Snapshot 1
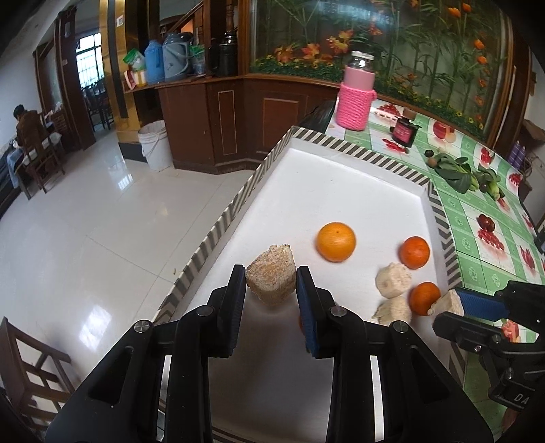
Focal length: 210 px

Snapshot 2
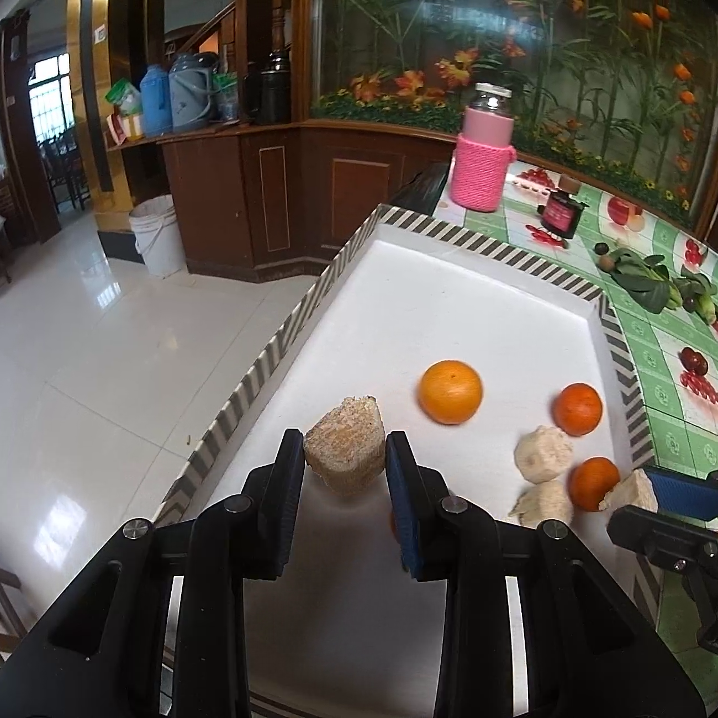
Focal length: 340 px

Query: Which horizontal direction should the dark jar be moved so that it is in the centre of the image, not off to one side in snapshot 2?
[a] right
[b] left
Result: b
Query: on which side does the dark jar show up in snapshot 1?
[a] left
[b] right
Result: b
